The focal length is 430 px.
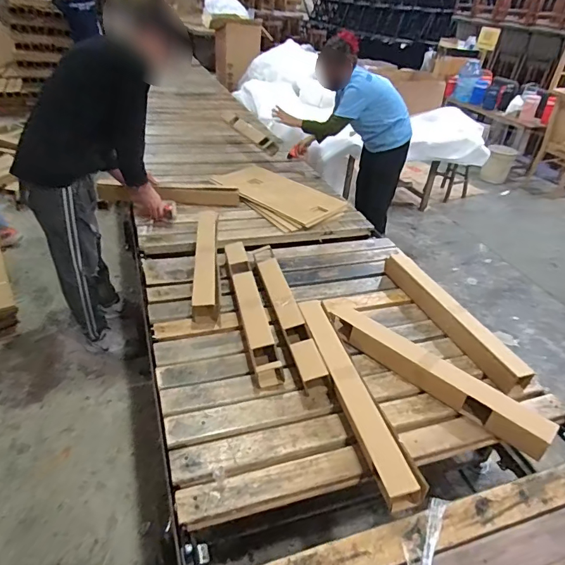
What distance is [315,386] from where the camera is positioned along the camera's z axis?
125.9 centimetres

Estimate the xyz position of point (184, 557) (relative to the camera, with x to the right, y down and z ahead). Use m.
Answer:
(-0.208, 0.585, 0.917)

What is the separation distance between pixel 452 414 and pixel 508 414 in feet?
0.469

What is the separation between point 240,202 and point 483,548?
165.6 cm

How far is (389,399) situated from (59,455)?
48.26 inches

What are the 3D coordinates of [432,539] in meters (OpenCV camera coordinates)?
(0.331, 0.566, 0.949)

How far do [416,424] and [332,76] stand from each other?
5.896 feet

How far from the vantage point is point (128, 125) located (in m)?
1.658

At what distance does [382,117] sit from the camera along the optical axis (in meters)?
2.261

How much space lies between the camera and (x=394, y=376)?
1348 millimetres

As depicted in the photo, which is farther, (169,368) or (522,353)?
(522,353)

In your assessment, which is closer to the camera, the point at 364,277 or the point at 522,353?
the point at 364,277

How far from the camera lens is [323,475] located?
104.4 cm

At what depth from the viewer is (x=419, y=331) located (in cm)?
152.8

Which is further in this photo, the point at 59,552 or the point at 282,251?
the point at 282,251

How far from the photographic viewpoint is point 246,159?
2639 millimetres

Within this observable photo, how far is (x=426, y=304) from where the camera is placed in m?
1.624

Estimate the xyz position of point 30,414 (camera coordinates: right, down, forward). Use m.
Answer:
(-1.002, 0.524, 1.712)

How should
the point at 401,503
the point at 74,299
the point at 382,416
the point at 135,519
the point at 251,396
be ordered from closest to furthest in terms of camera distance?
the point at 401,503
the point at 382,416
the point at 251,396
the point at 135,519
the point at 74,299

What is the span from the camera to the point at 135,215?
6.477 ft

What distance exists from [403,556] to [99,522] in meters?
1.021

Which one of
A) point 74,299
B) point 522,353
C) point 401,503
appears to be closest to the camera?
point 401,503

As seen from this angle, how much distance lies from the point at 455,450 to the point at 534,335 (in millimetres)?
1599
